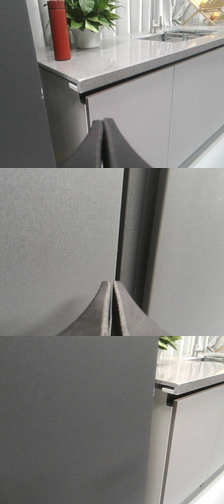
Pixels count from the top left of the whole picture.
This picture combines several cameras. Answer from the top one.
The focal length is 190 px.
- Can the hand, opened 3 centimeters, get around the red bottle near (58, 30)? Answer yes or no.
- No
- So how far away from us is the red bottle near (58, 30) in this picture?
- ~765 millimeters
